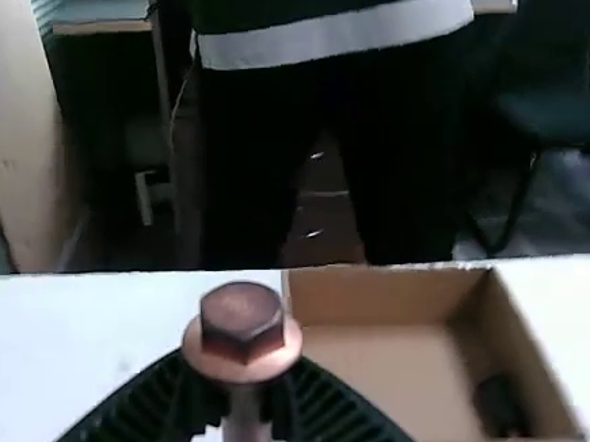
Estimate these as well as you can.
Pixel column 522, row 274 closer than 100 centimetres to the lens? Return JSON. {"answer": true}
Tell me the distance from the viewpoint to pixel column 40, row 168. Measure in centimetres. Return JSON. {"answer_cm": 118}
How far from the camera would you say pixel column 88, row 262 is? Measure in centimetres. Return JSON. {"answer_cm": 143}
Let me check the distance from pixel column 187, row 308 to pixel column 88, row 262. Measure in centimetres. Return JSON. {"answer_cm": 104}
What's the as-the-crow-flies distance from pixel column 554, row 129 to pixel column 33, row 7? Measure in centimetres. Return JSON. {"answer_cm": 124}
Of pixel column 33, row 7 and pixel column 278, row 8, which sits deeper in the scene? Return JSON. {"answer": "pixel column 33, row 7"}
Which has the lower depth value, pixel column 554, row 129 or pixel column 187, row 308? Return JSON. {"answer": "pixel column 187, row 308"}
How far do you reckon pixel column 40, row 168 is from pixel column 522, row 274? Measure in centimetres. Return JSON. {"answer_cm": 96}
